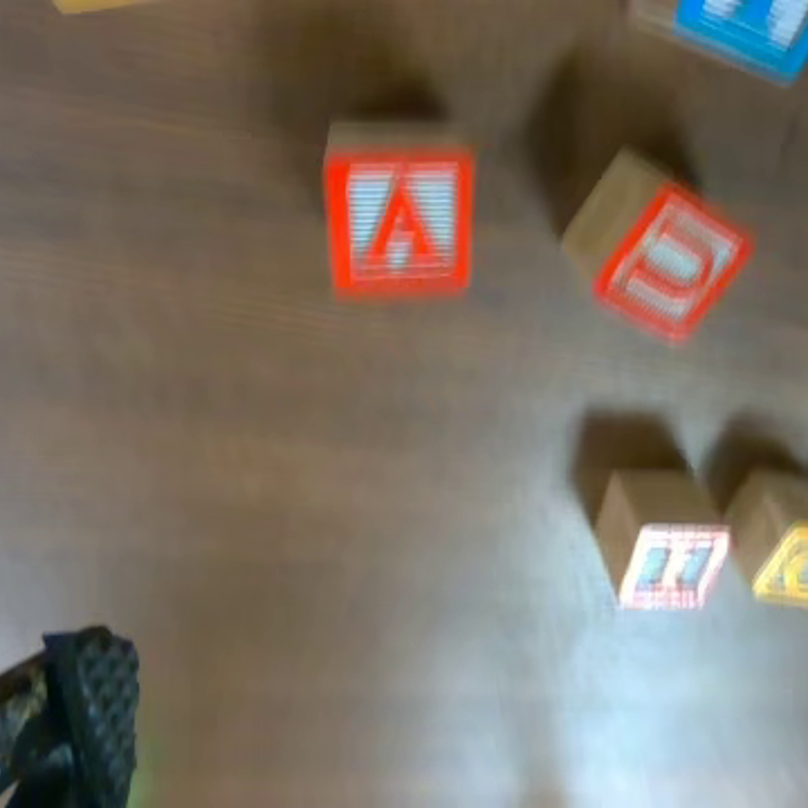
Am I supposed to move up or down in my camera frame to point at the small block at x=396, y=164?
up

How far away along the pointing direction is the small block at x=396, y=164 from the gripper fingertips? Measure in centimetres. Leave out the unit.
8.3

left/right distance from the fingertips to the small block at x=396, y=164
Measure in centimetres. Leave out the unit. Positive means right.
-1.9

